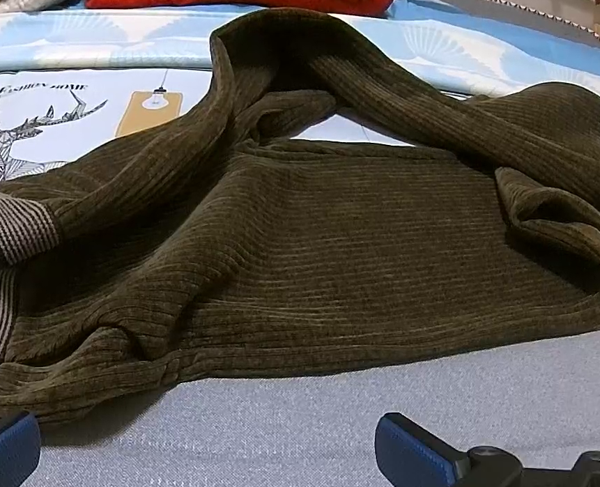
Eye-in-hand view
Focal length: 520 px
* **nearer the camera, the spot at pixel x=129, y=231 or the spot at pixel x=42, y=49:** the spot at pixel x=129, y=231
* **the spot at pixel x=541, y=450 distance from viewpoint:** 0.278 m
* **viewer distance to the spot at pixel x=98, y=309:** 0.258 m
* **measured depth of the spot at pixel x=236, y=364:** 0.289 m
